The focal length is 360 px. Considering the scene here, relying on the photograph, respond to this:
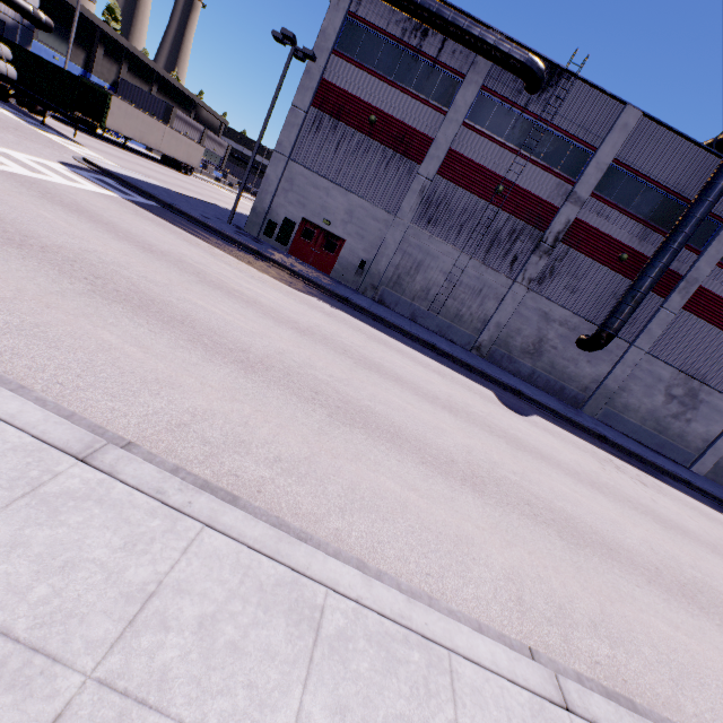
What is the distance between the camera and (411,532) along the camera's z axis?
4.96 meters

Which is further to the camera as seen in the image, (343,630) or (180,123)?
(180,123)

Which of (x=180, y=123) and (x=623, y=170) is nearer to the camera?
(x=623, y=170)

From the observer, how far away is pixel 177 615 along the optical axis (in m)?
2.54

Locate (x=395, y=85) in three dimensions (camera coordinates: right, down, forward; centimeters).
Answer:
(187, -1499, 1962)

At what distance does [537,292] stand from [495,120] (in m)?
9.66

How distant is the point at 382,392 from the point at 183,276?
633 cm

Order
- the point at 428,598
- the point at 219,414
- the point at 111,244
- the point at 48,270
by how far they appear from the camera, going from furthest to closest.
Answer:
the point at 111,244
the point at 48,270
the point at 219,414
the point at 428,598

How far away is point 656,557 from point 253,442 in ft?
31.4

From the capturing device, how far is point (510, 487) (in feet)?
25.9

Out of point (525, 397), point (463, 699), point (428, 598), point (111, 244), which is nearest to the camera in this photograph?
point (463, 699)

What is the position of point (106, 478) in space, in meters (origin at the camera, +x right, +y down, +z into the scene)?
(-2.26, 1.04, 3.21)

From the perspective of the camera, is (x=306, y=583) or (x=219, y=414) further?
(x=219, y=414)

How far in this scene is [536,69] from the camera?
17.7 metres

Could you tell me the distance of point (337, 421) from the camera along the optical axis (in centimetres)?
676

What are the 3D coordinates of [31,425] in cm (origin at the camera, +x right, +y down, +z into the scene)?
(-300, 58, 329)

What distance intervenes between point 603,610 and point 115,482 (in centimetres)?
685

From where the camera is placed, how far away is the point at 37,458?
3068 mm

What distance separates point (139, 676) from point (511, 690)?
3.08 m

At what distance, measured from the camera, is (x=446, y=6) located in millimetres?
18469

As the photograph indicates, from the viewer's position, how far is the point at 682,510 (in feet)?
44.8

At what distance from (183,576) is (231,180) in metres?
73.9

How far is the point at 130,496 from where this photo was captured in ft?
10.4
